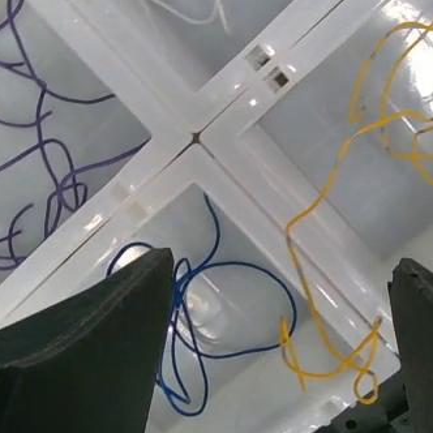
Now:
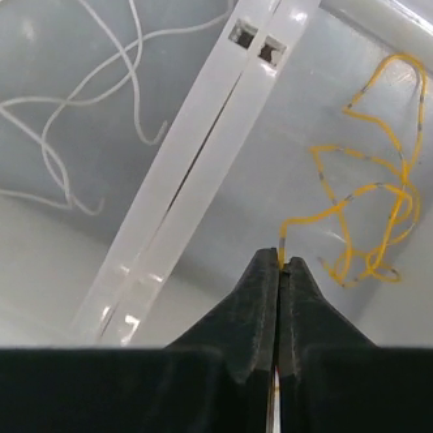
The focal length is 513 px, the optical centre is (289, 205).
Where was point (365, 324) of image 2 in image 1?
[426, 237]
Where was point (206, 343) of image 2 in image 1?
on the gripper
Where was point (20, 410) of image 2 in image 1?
on the gripper
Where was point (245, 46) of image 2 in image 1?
out of view
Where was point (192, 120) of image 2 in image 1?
out of view
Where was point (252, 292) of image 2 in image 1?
on the gripper
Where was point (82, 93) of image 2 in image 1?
out of view
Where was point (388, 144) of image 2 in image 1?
out of view
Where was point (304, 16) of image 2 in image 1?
out of view
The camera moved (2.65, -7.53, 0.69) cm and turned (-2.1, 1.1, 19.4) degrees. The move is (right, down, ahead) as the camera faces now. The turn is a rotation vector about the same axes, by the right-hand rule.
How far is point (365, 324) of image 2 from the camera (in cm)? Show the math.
In image 1: (426, 237)
Lens distortion: small
With the camera's turn undone = (426, 237) rotated by (2.1, -1.1, -19.4) degrees = (415, 173)
Shift in y = 173 - 324 = -151 px
Pixels from centre = 173 - 205 = -32 px
Depth = (focal length × move down - pixels from centre × move ahead) / shift = (513 × (-7.53) - (-32) × 0.69) / (-151) = (-3862.89 - (-22.08)) / (-151) = -3840.81 / (-151) = 25.4 cm
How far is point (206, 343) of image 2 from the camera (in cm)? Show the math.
In image 1: it moves with the camera, so can't triangulate
Depth ≈ 8.3 cm
